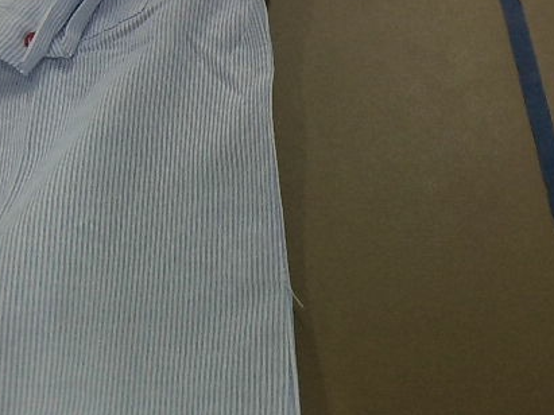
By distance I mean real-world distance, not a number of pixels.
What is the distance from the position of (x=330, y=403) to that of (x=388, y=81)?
163mm

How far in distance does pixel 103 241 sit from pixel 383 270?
13.4 cm

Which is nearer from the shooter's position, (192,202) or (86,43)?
(192,202)

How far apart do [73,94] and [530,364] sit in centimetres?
26.9

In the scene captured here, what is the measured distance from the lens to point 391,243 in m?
0.283

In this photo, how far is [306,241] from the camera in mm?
289

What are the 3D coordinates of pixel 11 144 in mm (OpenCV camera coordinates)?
(-146, -35, 339)

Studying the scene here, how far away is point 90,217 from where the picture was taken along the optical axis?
0.987 feet

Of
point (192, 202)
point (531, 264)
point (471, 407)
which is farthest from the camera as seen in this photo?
point (192, 202)

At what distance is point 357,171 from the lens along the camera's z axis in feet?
0.992

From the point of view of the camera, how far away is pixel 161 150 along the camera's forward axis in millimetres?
322

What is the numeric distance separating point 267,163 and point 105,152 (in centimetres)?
8.3

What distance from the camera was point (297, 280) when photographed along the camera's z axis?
28.1cm

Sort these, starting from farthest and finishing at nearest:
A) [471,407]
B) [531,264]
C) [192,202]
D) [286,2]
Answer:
1. [286,2]
2. [192,202]
3. [531,264]
4. [471,407]

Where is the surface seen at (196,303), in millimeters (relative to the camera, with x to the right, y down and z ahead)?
(-37, 44, 281)

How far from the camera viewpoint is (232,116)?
1.053ft

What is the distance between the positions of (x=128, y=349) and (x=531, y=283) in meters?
0.177

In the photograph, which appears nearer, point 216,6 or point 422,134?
point 422,134

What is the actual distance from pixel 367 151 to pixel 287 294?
0.082 m

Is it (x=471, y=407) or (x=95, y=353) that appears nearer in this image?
(x=471, y=407)

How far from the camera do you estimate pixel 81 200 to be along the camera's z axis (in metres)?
0.302

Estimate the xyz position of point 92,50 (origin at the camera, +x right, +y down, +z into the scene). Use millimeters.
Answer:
(-107, -91, 363)

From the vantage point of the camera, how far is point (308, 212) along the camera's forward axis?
0.296m
